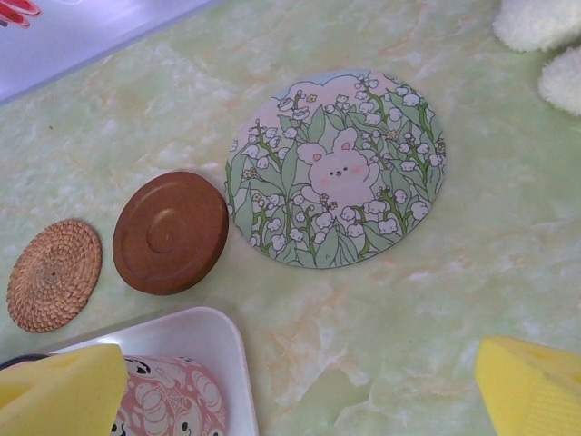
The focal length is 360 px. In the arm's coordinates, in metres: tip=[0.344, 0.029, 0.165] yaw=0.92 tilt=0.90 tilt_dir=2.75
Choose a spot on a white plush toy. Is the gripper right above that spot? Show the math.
White plush toy: at (545, 36)
Where the gripper would land: (373, 367)
Gap right in the picture ~ 0.145 m
Gap up in the picture ~ 0.207 m
Picture right, in the arm's axes = (cos(yaw), sin(yaw)) = (cos(0.92), sin(0.92)) = (0.606, 0.796)
Picture up, in the arm's axes = (-sin(yaw), cos(yaw)) = (-0.796, 0.606)
Move = gap right * picture right + gap up * picture up = 0.145 * (0.606, 0.796) + 0.207 * (-0.796, 0.606) = (-0.077, 0.241) m
Goal = tip + move = (0.344, 0.029) + (-0.077, 0.241) = (0.267, 0.270) m
Length of the move = sqrt((-0.077)**2 + 0.241**2) = 0.253 m
Lined up (within 0.02 m)? 0.253 >= 0.02, so no
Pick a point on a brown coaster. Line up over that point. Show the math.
Brown coaster: at (171, 232)
Where the gripper would land: (373, 367)
Gap right in the picture ~ -0.158 m
Gap up in the picture ~ 0.111 m
Picture right, in the arm's axes = (cos(yaw), sin(yaw)) = (cos(0.92), sin(0.92)) = (0.606, 0.796)
Picture up, in the arm's axes = (-sin(yaw), cos(yaw)) = (-0.796, 0.606)
Move = gap right * picture right + gap up * picture up = -0.158 * (0.606, 0.796) + 0.111 * (-0.796, 0.606) = (-0.184, -0.059) m
Goal = tip + move = (0.344, 0.029) + (-0.184, -0.059) = (0.160, -0.030) m
Length of the move = sqrt((-0.184)**2 + (-0.059)**2) = 0.193 m
Already lined up (within 0.02 m)? 0.193 >= 0.02, so no
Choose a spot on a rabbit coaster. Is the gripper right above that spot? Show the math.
Rabbit coaster: at (334, 168)
Where the gripper would land: (373, 367)
Gap right in the picture ~ -0.013 m
Gap up in the picture ~ 0.148 m
Picture right, in the arm's axes = (cos(yaw), sin(yaw)) = (cos(0.92), sin(0.92)) = (0.606, 0.796)
Picture up, in the arm's axes = (-sin(yaw), cos(yaw)) = (-0.796, 0.606)
Move = gap right * picture right + gap up * picture up = -0.013 * (0.606, 0.796) + 0.148 * (-0.796, 0.606) = (-0.126, 0.079) m
Goal = tip + move = (0.344, 0.029) + (-0.126, 0.079) = (0.218, 0.108) m
Length of the move = sqrt((-0.126)**2 + 0.079**2) = 0.149 m
Lined up (within 0.02 m)? 0.149 >= 0.02, so no
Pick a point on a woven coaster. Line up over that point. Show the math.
Woven coaster: at (54, 274)
Where the gripper would land: (373, 367)
Gap right in the picture ~ -0.285 m
Gap up in the picture ~ 0.087 m
Picture right, in the arm's axes = (cos(yaw), sin(yaw)) = (cos(0.92), sin(0.92)) = (0.606, 0.796)
Picture up, in the arm's axes = (-sin(yaw), cos(yaw)) = (-0.796, 0.606)
Move = gap right * picture right + gap up * picture up = -0.285 * (0.606, 0.796) + 0.087 * (-0.796, 0.606) = (-0.242, -0.174) m
Goal = tip + move = (0.344, 0.029) + (-0.242, -0.174) = (0.102, -0.145) m
Length of the move = sqrt((-0.242)**2 + (-0.174)**2) = 0.298 m
Already lined up (within 0.02 m)? 0.298 >= 0.02, so no
